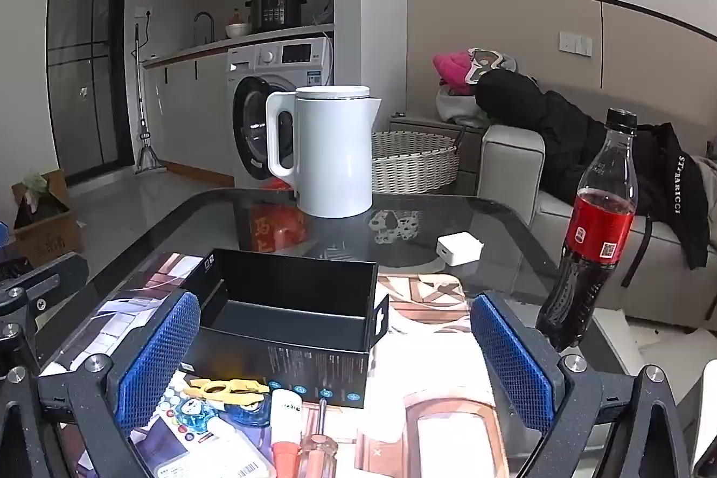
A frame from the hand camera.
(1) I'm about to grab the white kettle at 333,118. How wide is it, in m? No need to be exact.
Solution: 0.19 m
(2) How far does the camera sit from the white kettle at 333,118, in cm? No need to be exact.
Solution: 52 cm
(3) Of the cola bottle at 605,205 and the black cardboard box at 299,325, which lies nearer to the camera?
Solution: The cola bottle
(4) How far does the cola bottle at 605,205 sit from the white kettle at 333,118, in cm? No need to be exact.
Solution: 41 cm
